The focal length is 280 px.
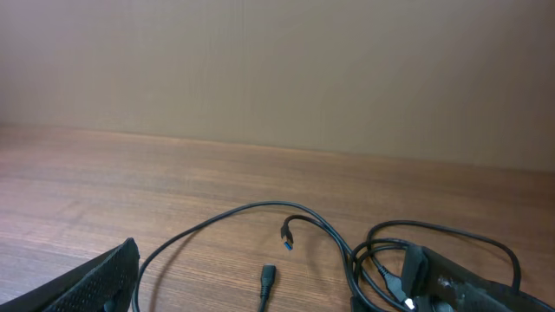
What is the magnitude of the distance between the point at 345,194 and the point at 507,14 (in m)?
0.405

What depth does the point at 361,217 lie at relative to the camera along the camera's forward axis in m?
0.417

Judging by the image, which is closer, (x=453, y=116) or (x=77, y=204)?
(x=77, y=204)

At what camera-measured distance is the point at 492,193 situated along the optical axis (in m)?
0.478

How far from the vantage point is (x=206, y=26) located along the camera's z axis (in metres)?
0.572

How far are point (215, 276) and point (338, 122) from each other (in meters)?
0.407

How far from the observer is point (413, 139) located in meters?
0.583

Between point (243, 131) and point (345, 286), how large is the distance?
0.430 meters

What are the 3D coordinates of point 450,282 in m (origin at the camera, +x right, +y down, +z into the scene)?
(0.046, 0.034, 0.073)

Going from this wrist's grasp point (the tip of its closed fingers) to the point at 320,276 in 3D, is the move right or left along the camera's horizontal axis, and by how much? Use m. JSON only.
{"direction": "right", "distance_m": 0.052}

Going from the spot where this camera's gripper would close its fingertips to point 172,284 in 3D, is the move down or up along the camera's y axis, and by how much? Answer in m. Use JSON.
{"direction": "down", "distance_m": 0.107}

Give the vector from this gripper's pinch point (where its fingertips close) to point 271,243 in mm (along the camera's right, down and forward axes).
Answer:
(-4, 79, 271)

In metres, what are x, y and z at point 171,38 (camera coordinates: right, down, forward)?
(-0.221, -0.250, 0.598)

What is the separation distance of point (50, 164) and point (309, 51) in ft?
1.833

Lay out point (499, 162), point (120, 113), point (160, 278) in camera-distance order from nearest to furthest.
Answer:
point (160, 278)
point (499, 162)
point (120, 113)

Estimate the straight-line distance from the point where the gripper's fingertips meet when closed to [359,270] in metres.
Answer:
0.262

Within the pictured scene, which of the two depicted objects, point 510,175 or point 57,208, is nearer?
point 57,208

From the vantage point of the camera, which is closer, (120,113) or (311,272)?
(311,272)

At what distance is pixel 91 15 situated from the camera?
24.02 inches

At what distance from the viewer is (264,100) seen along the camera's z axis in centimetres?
61.4

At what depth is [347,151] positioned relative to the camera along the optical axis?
62.4 cm

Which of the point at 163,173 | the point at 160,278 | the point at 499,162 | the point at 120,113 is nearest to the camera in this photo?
the point at 160,278

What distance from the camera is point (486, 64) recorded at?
501 millimetres

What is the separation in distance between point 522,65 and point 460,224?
12.59 inches

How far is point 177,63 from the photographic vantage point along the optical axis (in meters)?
0.619

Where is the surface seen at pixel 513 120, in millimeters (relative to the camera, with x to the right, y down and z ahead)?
(455, -67, 529)

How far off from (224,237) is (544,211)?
491mm
